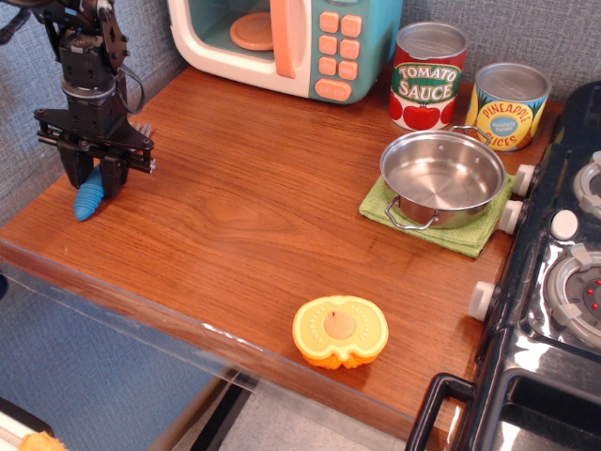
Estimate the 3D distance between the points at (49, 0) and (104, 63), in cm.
11.3
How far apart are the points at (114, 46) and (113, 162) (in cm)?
9.6
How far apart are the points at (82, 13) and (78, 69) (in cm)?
6.7
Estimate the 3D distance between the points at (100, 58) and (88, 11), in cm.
5.3
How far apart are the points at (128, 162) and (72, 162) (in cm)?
4.8
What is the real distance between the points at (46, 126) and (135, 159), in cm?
8.1
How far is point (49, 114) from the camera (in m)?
0.47
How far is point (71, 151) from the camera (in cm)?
47.5
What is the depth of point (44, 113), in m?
0.47
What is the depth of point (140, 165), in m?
0.48
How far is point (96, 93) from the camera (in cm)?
43.0
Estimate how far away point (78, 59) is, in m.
0.42
